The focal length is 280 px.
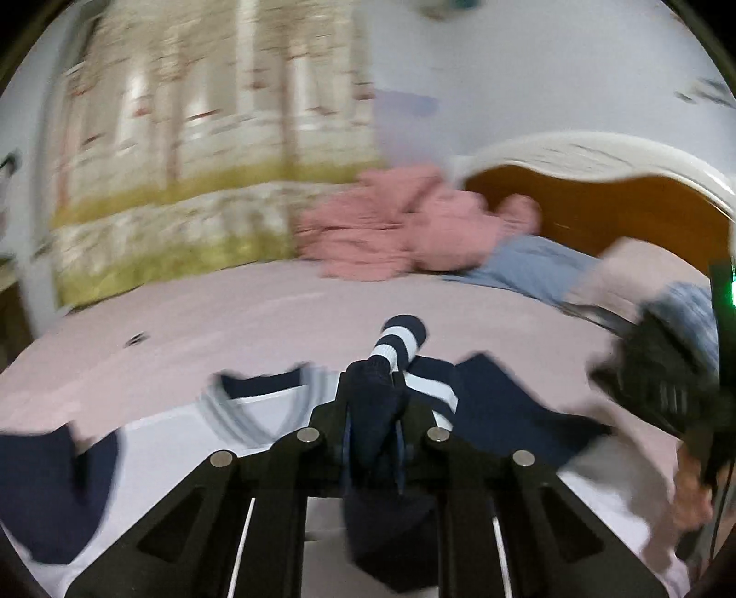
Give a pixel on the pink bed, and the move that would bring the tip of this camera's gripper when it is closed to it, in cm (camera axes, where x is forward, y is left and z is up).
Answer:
(258,313), offset (50.9, 25.8, 1.8)

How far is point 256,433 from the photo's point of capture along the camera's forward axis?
0.297 metres

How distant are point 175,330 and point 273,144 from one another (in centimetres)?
78.8

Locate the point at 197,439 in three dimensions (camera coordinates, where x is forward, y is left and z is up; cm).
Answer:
(27.2, 20.7, -16.3)

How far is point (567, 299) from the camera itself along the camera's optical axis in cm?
52.9

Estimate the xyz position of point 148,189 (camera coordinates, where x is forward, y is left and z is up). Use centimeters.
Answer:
(81.2, 88.0, 47.1)

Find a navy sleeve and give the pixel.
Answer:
(377, 391)

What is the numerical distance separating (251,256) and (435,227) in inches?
29.05

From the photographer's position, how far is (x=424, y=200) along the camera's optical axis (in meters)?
0.890

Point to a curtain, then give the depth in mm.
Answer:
(207, 161), 868 mm

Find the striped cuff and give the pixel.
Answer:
(399,343)

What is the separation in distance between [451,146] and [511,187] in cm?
49.7

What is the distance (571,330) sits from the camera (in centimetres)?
47.6

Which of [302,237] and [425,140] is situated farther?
[425,140]

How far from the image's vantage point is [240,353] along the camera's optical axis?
469mm

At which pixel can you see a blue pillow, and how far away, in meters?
[538, 267], 0.657 meters

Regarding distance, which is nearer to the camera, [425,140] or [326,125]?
[326,125]

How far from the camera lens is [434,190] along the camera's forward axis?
90.1 cm

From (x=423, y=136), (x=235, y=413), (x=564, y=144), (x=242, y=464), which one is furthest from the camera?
(x=423, y=136)

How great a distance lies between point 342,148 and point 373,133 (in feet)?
0.592

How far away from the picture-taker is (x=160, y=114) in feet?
2.413

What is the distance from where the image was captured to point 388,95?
1.114 m

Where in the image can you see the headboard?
[620,207]
